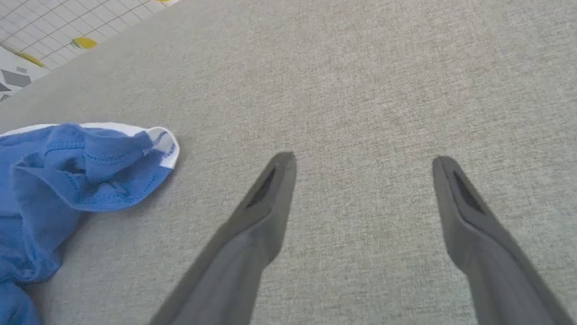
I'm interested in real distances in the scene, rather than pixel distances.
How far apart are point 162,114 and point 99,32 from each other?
0.989m

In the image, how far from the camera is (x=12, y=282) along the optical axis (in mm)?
260

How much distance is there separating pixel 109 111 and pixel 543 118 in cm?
34.0

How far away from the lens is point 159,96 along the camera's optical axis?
0.304 meters

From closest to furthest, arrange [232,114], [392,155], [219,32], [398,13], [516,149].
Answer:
[516,149]
[392,155]
[398,13]
[232,114]
[219,32]

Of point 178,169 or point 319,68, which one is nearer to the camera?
point 319,68

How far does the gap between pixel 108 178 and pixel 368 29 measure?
19.0 cm

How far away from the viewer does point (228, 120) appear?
0.242 meters

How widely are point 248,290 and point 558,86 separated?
0.502 feet

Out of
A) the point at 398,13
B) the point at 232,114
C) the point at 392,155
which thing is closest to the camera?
the point at 392,155

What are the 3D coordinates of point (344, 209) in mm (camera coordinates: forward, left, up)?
(169, -28, -23)

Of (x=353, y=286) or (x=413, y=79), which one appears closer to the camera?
(x=353, y=286)

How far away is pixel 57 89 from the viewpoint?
0.457 m

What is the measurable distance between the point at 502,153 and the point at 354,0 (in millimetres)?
151

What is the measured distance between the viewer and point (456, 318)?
0.419 feet

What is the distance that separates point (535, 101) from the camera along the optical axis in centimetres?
13.7

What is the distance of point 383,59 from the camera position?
0.633ft

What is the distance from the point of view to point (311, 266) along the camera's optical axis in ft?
0.551

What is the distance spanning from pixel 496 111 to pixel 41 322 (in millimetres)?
309

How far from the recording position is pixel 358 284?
15.3 centimetres

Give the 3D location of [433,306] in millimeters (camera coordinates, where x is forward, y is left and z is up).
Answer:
(134, -57, -57)

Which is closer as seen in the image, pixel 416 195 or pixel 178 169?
pixel 416 195

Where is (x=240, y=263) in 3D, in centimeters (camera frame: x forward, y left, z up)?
(7.5, 0.9, -2.0)
